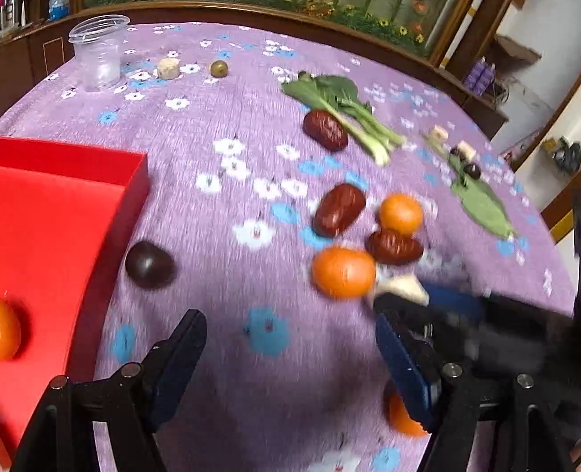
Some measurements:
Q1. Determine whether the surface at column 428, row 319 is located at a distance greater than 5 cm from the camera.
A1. Yes

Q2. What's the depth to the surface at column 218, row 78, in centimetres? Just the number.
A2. 30.7

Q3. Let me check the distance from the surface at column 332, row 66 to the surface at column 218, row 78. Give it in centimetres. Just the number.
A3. 24.8

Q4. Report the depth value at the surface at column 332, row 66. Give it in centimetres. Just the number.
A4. 44.4

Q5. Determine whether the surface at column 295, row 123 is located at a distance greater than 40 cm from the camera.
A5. No

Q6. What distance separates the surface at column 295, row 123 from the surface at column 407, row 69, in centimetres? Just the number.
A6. 129.9

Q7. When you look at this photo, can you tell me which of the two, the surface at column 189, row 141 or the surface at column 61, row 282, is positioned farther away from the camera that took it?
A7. surface at column 189, row 141

